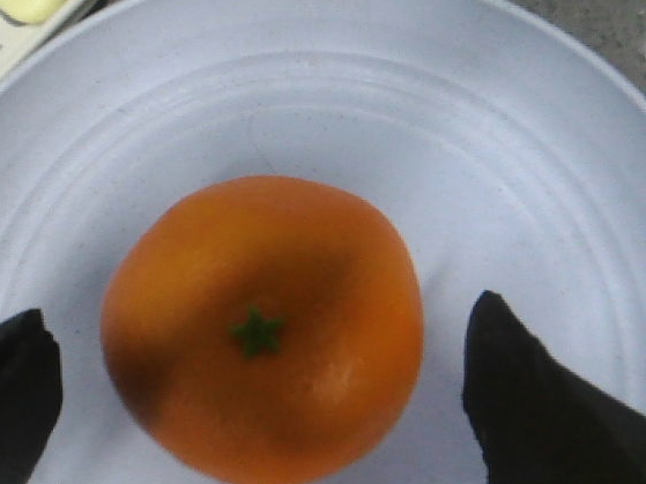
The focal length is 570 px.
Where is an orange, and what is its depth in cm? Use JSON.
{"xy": [261, 313], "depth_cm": 11.1}
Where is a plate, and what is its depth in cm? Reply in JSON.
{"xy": [431, 99], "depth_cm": 17.7}
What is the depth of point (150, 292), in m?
0.114
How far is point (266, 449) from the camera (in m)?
0.110
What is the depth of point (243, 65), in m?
0.177
